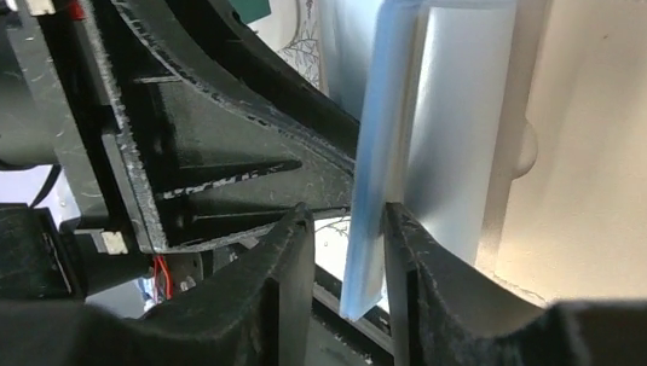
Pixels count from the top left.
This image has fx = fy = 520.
**Question:** how far away is the spot at (139, 67) from the spot at (266, 174)
(Unit: mm) Format: JSON
**Answer:** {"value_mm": 53}

**Question:** I'd like the distance from the camera to the spot at (290, 342). (Unit: mm) Format: JSON
**Answer:** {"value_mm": 103}

**Question:** Identify the one closer to the camera: the spot at (298, 321) or the spot at (432, 189). Format: JSON
**Answer:** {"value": "spot at (298, 321)"}

**Question:** If you stretched a string from the spot at (555, 41) straight to the spot at (64, 65), how long would it be in mm? Format: JSON
**Answer:** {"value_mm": 148}

**Question:** Estimate the camera's range to the spot at (64, 65). (Unit: mm) Format: JSON
**Answer:** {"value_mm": 156}

**Question:** Quick one: depth of the spot at (139, 67) in mm? Format: JSON
**Answer:** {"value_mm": 158}

**Question:** Find the depth of the spot at (266, 174). (Unit: mm) Format: JSON
**Answer:** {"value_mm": 181}

